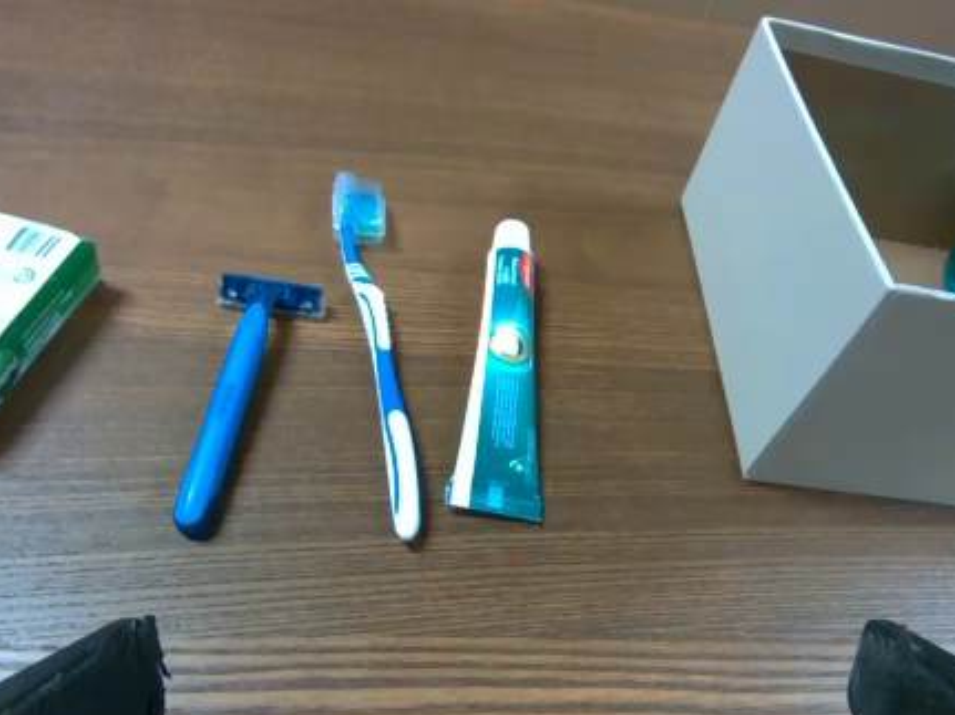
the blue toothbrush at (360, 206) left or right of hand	Left
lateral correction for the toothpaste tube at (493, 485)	6 millimeters left
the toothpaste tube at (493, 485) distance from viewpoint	253 millimeters
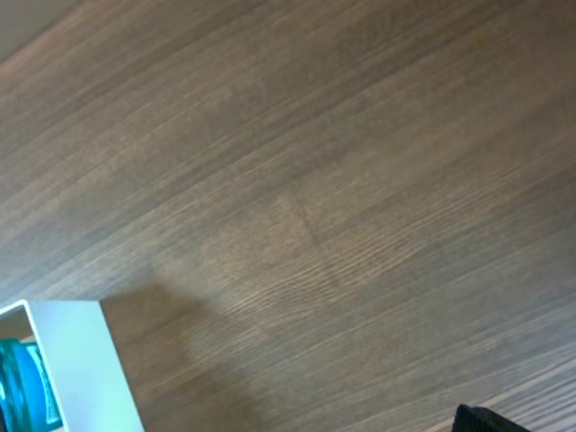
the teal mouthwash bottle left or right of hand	Left
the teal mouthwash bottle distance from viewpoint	300 millimeters
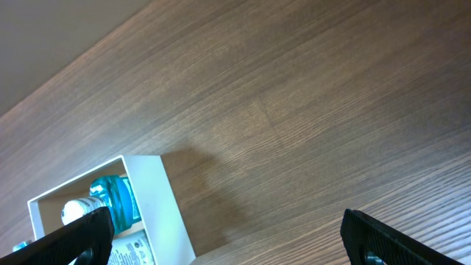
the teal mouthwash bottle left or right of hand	Left
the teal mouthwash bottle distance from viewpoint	300 millimeters
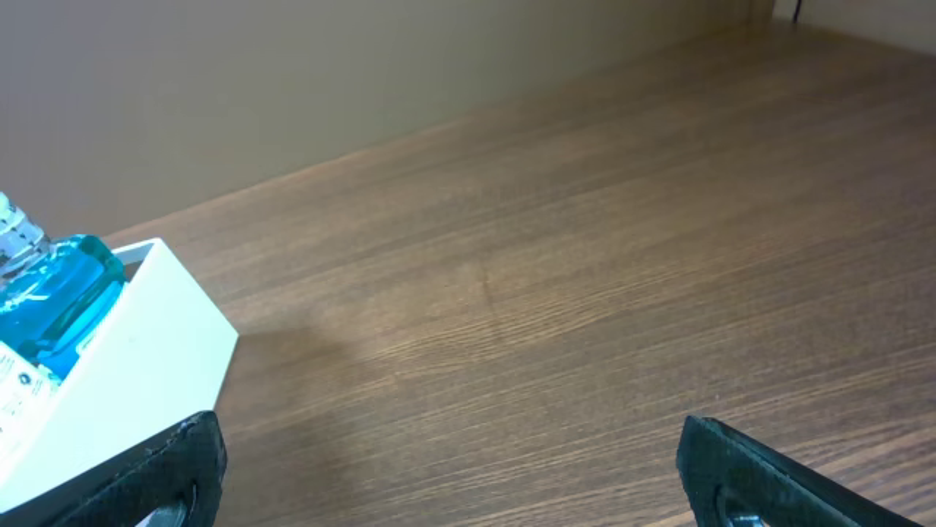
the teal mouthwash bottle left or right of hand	Left
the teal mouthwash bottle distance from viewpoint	253 millimeters
